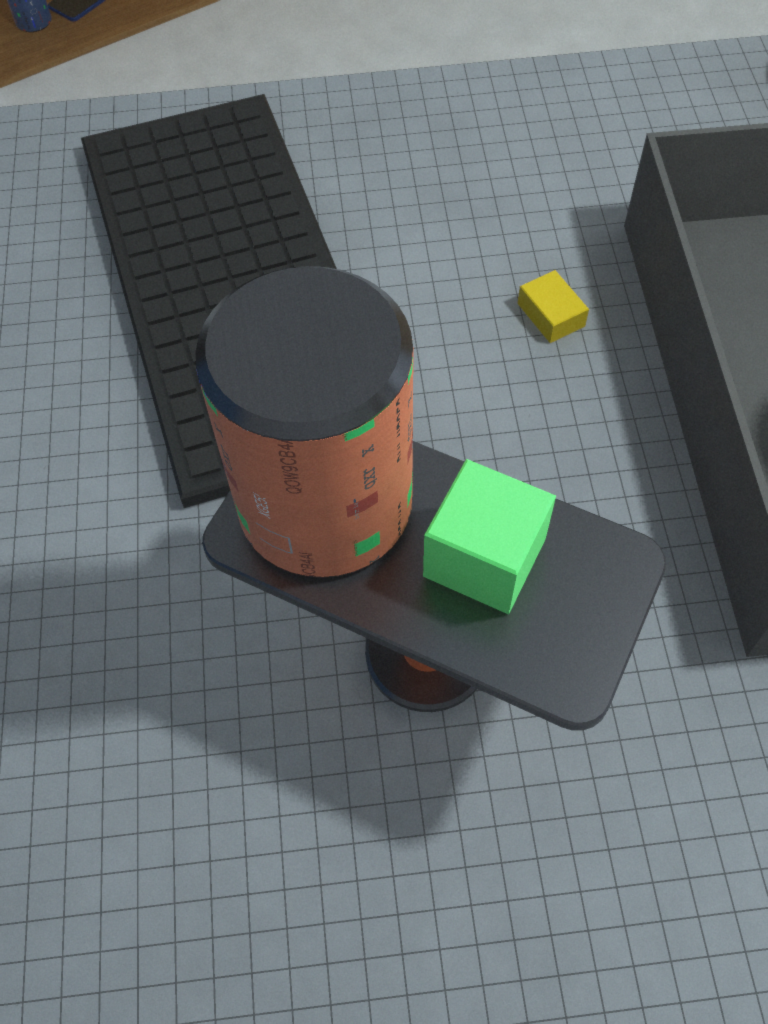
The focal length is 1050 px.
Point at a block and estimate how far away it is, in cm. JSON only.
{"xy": [552, 306], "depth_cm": 63.1}
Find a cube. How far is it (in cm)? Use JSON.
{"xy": [487, 535], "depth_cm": 39.9}
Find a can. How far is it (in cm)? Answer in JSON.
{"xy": [312, 416], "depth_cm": 34.0}
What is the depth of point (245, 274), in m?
0.652
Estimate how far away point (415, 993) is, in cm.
46.4
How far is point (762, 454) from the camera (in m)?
0.594
